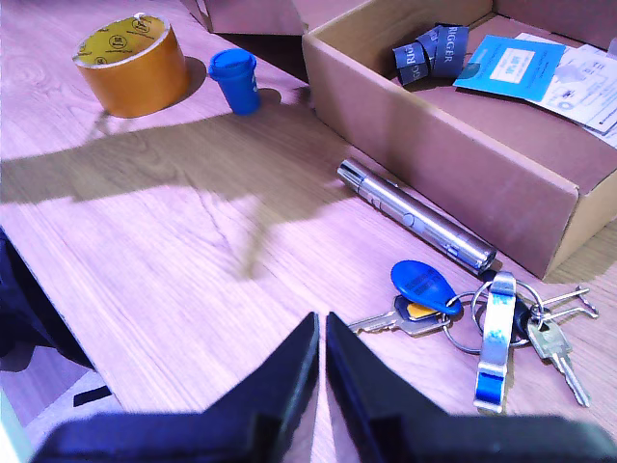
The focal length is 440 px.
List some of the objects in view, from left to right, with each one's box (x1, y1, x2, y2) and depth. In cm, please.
orange tape roll: [73, 14, 189, 118], 35.0 cm
blue plastic container: [209, 48, 260, 115], 33.4 cm
cardboard box: [303, 0, 617, 278], 19.8 cm
silver metal flashlight: [337, 159, 496, 275], 23.6 cm
dark blue rolled strap: [393, 42, 429, 85], 32.6 cm
dark blue rolled strap: [432, 26, 469, 78], 31.9 cm
blue paper card: [453, 35, 565, 101], 33.7 cm
white paper leaflet: [517, 33, 617, 149], 31.2 cm

